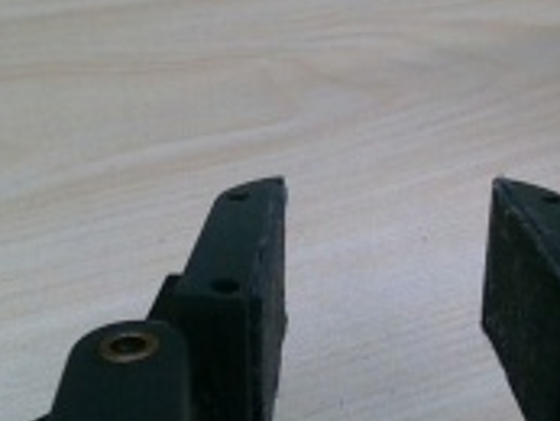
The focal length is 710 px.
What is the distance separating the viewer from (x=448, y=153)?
0.195 metres

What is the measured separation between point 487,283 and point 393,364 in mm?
41

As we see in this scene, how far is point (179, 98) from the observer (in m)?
0.203

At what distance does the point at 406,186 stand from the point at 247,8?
84 millimetres

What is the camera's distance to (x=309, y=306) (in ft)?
0.539

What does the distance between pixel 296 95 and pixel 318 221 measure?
4.5cm

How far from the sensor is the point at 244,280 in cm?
8.2

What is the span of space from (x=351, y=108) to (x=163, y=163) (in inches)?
2.20

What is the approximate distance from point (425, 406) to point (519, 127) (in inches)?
3.67

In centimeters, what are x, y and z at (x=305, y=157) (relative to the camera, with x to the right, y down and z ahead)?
(0.8, -1.4, 19.2)

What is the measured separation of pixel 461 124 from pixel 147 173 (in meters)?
0.089

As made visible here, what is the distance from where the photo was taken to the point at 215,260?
0.087 meters

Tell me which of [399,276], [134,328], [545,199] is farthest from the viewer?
[399,276]

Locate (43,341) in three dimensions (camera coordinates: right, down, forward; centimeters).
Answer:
(-5.1, 2.9, 15.7)

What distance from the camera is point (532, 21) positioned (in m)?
0.232

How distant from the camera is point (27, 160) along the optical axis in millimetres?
188

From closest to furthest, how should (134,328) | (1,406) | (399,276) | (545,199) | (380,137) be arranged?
(134,328) < (545,199) < (1,406) < (399,276) < (380,137)

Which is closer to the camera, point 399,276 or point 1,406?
point 1,406

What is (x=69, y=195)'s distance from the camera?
0.594 ft

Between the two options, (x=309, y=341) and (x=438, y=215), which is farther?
(x=438, y=215)

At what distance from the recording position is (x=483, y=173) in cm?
19.1

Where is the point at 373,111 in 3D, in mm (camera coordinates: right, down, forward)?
(28, -28, 203)

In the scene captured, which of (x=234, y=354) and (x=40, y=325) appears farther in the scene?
(x=40, y=325)
